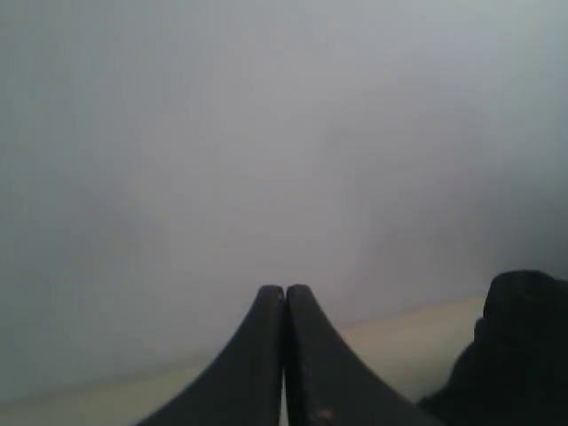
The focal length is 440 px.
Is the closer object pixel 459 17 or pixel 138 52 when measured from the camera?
pixel 138 52

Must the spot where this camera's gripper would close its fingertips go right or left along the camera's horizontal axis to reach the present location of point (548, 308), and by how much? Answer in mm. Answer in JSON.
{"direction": "right", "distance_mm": 236}

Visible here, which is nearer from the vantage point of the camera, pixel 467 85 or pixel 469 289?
pixel 467 85

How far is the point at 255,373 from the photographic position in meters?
0.07

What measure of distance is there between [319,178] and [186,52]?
0.23 m

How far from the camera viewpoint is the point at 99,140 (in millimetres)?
514

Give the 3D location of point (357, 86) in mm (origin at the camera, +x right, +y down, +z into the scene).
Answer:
(95, -139, 560)

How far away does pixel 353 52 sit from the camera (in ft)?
1.78

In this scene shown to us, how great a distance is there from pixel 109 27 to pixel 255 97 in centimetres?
17.5

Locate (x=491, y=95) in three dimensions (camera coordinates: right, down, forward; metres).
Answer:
(0.287, -0.138, 0.608)

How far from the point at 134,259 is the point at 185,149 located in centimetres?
16.2

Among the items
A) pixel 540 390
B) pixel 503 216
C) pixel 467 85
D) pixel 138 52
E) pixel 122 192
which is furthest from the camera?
pixel 503 216

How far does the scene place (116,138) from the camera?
518mm

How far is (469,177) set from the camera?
0.65 metres

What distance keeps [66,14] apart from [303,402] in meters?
0.51

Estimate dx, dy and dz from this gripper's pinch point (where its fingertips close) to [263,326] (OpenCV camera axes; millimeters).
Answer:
(-4, -4, -28)

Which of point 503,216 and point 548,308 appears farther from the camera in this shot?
point 503,216

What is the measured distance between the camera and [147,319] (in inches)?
23.96

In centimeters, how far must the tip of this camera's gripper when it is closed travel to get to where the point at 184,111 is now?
44.0

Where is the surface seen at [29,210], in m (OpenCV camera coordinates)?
(-0.300, 0.018, 0.525)

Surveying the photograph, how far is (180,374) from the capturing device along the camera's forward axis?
2.082 feet

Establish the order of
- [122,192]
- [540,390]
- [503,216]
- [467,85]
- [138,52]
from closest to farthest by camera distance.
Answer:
[540,390], [138,52], [122,192], [467,85], [503,216]

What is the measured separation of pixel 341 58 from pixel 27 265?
18.32 inches

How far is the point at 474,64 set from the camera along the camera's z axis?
58.6cm

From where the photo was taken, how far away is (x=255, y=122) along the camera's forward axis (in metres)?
0.55

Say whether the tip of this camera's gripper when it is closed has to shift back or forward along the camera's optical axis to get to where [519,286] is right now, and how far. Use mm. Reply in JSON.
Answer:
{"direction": "forward", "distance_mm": 302}

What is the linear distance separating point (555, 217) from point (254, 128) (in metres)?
0.51
